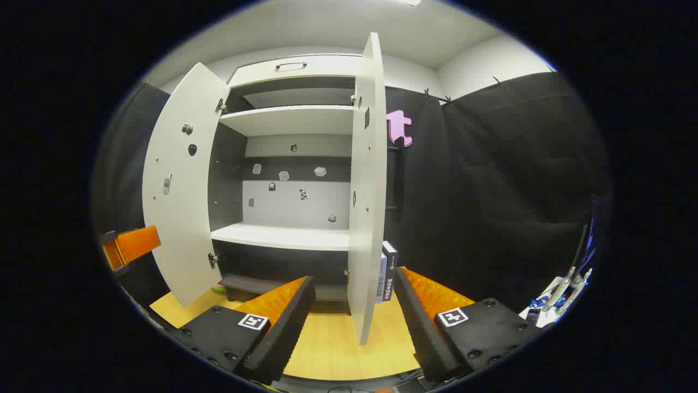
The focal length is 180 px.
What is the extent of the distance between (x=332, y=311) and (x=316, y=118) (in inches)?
33.80

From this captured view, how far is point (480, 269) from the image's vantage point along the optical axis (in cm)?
74.0

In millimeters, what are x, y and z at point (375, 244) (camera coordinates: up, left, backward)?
(-68, -36, -229)

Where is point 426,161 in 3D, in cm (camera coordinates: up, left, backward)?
(28.3, -49.2, -100.6)

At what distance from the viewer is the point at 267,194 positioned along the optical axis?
745 millimetres

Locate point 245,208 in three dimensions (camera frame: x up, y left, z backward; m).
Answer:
(-0.042, 0.498, -0.730)

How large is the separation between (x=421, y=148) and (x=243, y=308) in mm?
1163

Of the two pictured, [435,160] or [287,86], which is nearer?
[287,86]

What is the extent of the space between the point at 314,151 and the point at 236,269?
69.8cm

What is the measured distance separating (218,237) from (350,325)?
591 mm

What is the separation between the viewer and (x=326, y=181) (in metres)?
0.77

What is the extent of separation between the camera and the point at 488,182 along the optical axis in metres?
0.75

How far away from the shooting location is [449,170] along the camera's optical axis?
3.303 ft

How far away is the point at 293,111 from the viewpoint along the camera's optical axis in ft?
1.54

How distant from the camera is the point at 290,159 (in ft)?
2.45

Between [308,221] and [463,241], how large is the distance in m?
0.93

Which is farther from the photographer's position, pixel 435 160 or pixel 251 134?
pixel 435 160

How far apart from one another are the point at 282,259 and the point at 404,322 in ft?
2.12

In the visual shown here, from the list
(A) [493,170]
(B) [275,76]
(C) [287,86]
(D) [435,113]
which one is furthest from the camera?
(D) [435,113]

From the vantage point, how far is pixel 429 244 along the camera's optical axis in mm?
1029

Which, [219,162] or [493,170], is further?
[493,170]

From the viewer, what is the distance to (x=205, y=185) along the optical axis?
41.3 cm

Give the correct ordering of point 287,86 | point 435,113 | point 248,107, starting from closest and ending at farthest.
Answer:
point 287,86
point 248,107
point 435,113
